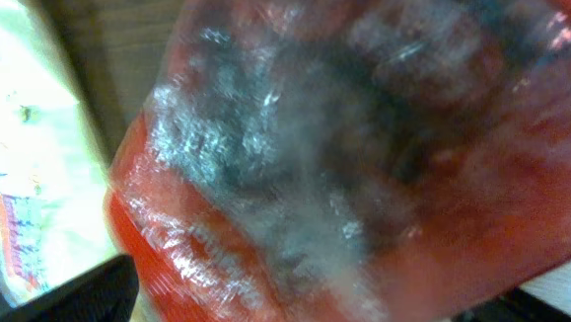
Q1. What's the z-distance of the spot at (341, 96) from the camera? In cm, please.
A1. 9.8cm.

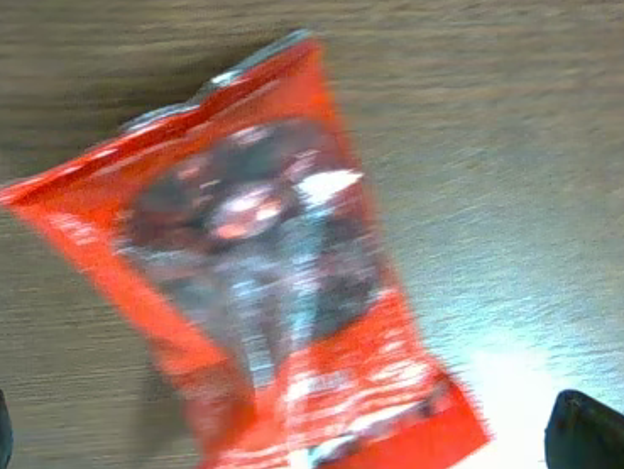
Q2. What's the z-distance of the spot at (362, 44) from the camera? In cm, please.
A2. 19.5cm.

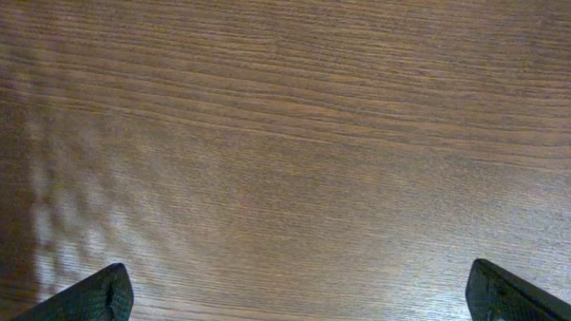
Q3. What's the z-distance of the spot at (227, 98) from the camera? In cm, please.
A3. 23.0cm.

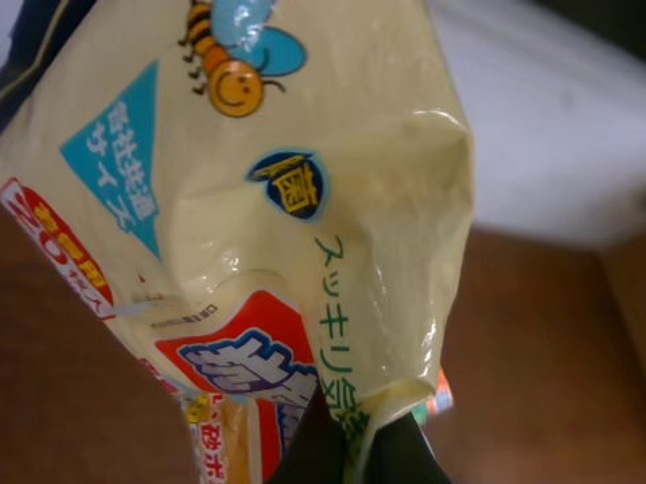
Q4. What's the z-distance of the spot at (536, 96) from the camera? In cm, please.
A4. 55.7cm.

